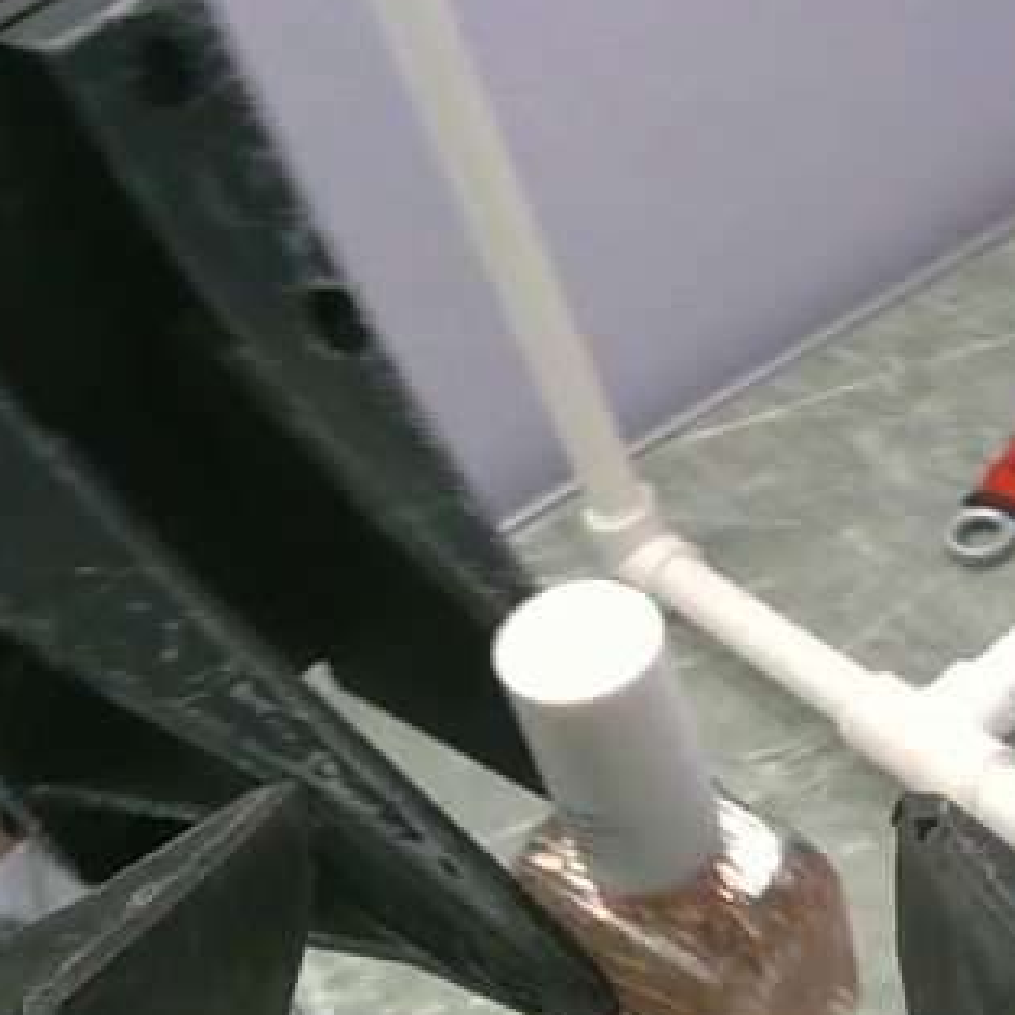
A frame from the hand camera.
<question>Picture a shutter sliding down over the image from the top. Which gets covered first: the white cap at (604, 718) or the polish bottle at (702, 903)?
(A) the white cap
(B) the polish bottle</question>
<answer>(A)</answer>
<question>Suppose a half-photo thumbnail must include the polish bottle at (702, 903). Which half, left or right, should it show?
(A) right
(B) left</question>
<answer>(A)</answer>
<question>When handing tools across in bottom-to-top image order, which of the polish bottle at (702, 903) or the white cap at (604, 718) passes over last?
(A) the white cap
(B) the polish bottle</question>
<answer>(A)</answer>
